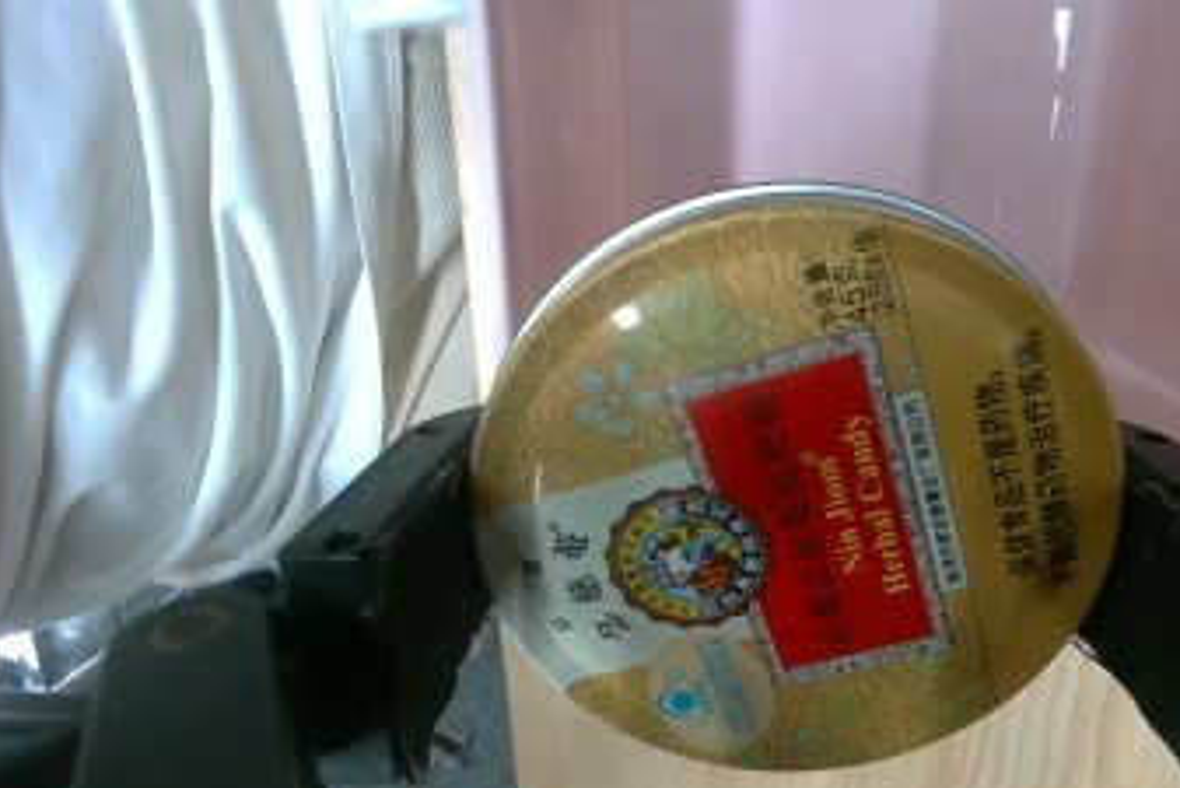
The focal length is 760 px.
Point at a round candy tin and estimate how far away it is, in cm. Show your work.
Pixel: (800, 450)
Edge pixels: (474, 478), (1122, 478)
Size in the image = 1122 - 474 = 648 px
Real size ~ 6.8 cm
Distance from the camera = focal length * real size / size in the image = 760 * 6.8 / 648 = 8.0 cm
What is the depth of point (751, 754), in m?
0.09
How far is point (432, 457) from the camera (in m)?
0.08
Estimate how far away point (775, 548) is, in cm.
8.0
